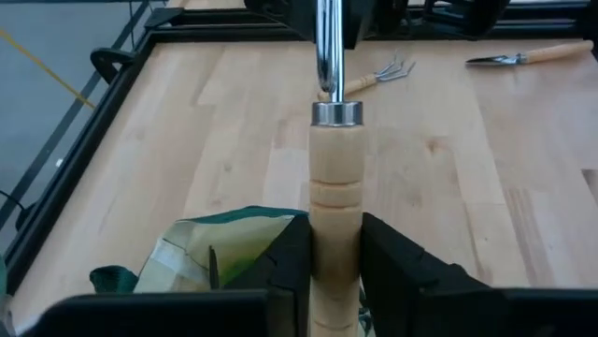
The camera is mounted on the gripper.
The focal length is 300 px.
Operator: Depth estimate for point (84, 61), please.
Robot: about 207.1 cm
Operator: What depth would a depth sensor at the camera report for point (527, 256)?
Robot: about 30.4 cm
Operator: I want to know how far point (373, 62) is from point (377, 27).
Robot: about 35.2 cm
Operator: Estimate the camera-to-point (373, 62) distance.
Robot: about 48.2 cm
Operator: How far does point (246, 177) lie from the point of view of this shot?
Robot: about 38.2 cm
